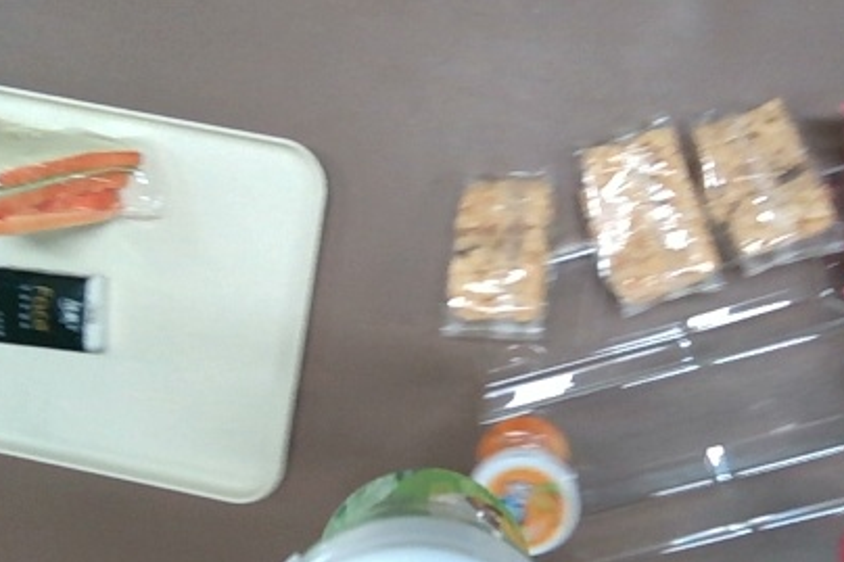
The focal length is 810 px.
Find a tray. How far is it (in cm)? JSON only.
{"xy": [186, 402], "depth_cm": 59.1}
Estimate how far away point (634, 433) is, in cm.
57.4
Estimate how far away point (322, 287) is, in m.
0.57
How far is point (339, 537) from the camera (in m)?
0.12
